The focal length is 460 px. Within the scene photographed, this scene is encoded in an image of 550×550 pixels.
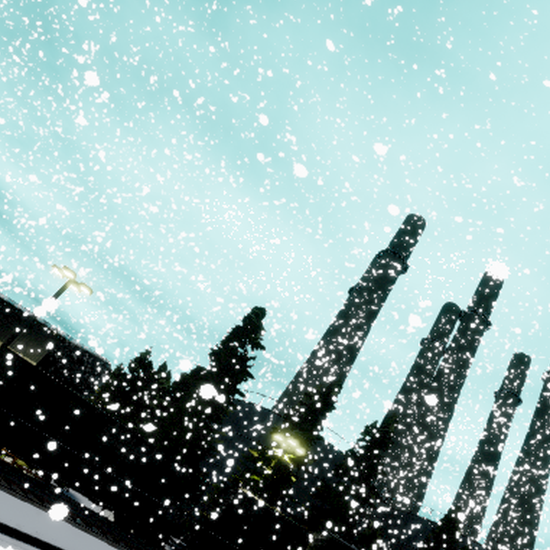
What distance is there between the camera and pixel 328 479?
3751 cm

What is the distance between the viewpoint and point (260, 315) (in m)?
40.2

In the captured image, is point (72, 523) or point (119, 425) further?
point (119, 425)

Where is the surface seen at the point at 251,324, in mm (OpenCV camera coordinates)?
(-1709, 4501, 39596)

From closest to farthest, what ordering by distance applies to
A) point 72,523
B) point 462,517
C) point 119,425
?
point 462,517 → point 72,523 → point 119,425

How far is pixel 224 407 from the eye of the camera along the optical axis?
3906 cm

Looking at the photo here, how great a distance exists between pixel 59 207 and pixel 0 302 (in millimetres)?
20274

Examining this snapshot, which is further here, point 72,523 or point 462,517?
point 72,523

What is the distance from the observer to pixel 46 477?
2881 centimetres

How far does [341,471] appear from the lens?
33.6 m

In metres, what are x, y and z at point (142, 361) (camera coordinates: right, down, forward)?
(-9.08, 6.45, 33.72)

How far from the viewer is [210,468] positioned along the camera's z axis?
3834 centimetres

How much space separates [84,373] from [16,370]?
17.7m

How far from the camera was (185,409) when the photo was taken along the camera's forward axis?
36625mm

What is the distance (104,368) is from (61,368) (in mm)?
8921

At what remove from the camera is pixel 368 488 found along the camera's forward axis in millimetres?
34037

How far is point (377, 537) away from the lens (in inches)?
1293

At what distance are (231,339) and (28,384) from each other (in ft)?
62.9

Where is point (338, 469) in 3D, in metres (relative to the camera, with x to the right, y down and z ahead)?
(5.03, 15.51, 34.15)

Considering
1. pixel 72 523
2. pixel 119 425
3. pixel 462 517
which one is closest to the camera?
pixel 462 517

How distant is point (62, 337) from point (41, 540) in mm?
22067

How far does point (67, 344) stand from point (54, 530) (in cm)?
2140
